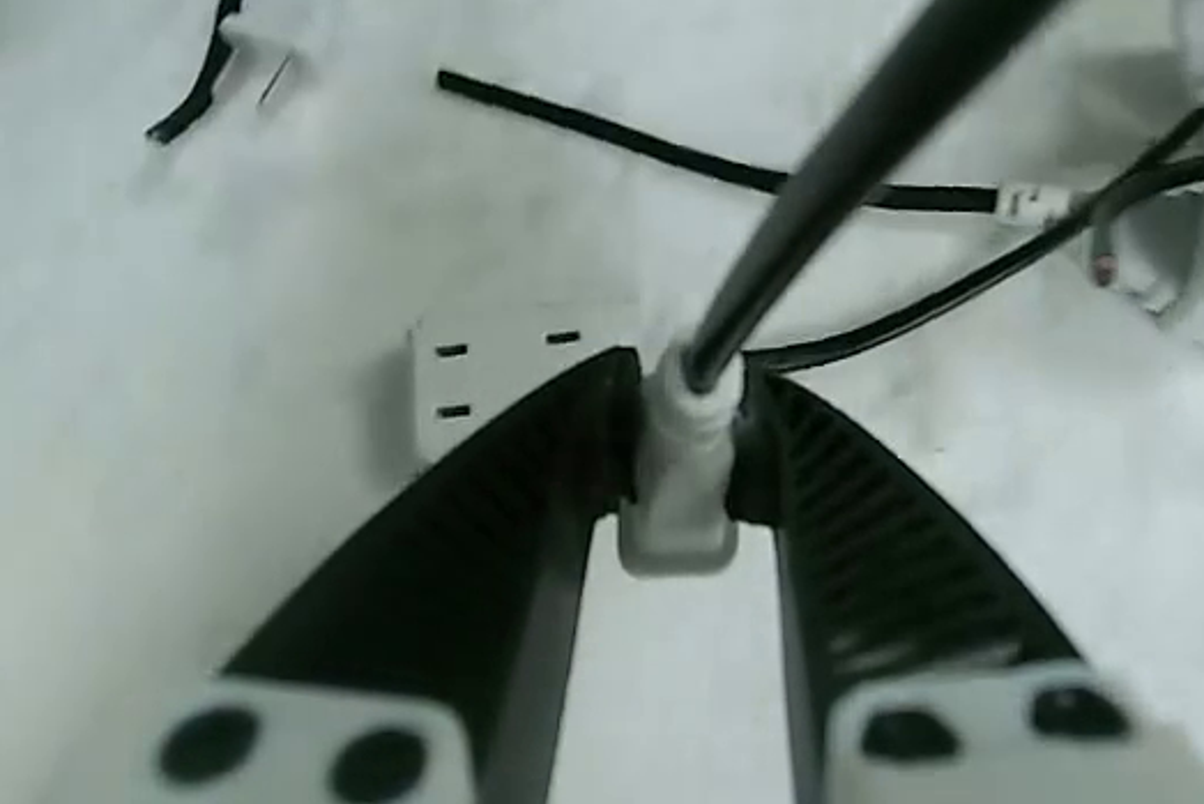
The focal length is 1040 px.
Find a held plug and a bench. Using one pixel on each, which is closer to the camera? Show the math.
Held plug: at (673, 498), depth ≈ 12.3 cm
Bench: at (164, 627), depth ≈ 20.3 cm
Compare the depths: 12.3 < 20.3
Closer: held plug
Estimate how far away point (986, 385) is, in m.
0.214
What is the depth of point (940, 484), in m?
0.207
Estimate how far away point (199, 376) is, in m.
0.222
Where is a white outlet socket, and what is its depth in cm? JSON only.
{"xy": [489, 372], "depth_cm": 22.0}
